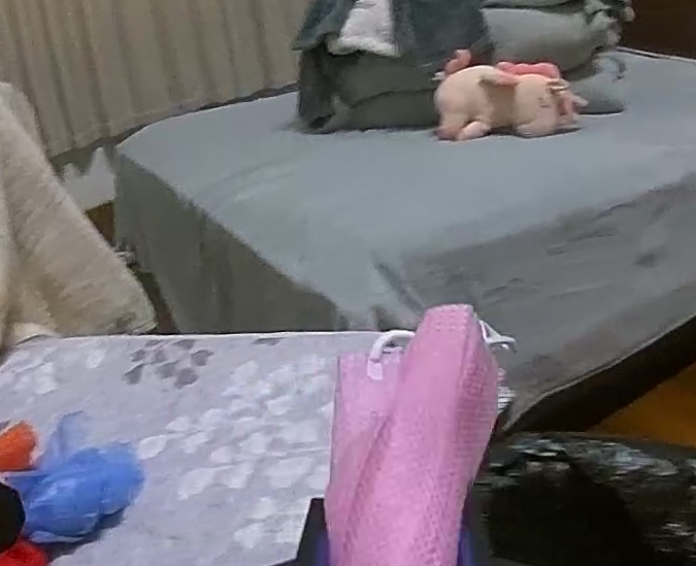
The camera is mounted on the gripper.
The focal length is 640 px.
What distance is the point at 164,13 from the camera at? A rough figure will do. That's 2.44 meters.
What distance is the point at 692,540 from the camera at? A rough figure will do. That's 0.27 meters.
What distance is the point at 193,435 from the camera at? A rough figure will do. That's 0.44 meters.
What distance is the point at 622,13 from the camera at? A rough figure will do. That's 1.48 meters.
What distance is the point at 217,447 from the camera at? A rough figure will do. That's 0.42 meters.
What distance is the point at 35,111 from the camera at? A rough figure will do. That's 2.32 meters.
